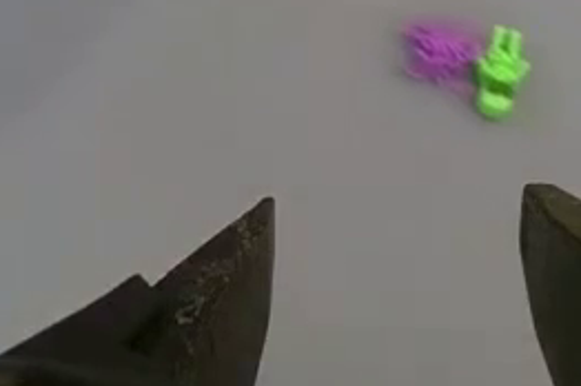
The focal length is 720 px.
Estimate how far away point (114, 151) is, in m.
0.239
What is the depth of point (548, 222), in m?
0.092
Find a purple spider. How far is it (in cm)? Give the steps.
Position in the image: (444, 43)
Edges: (404, 42), (474, 63)
Apparent size = √((474 − 404)² + (63 − 42)²) = 73 px
Actual size ≈ 2.7 cm
Distance from the camera = focal length × actual size / apparent size = 720 × 2.7 / 73 = 26.6 cm
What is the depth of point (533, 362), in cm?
23.4
